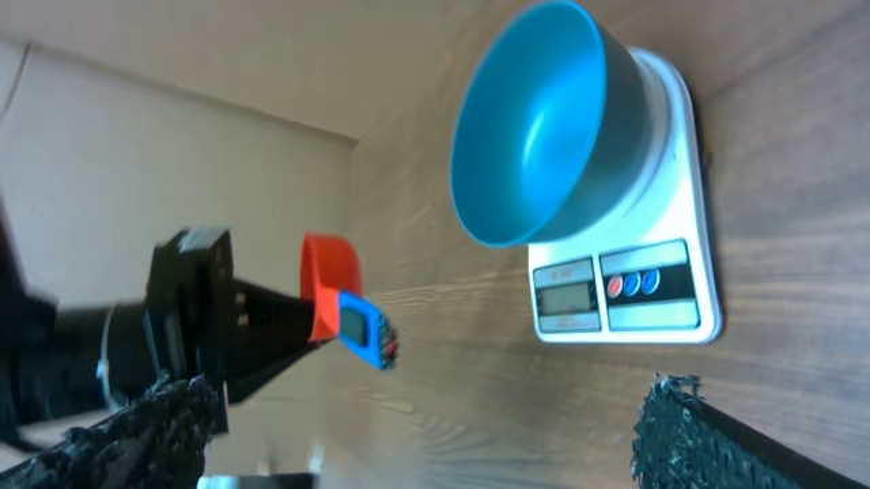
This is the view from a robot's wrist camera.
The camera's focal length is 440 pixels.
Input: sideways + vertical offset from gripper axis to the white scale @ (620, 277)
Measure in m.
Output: 0.130 to the right, 0.078 down
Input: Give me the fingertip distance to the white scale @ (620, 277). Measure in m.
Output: 0.249
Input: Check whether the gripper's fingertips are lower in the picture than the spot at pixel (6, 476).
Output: no
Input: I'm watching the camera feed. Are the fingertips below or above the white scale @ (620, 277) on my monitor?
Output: below
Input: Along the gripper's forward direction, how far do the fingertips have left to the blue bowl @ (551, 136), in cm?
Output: 29.3
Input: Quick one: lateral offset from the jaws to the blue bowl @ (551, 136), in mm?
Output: 96 to the right
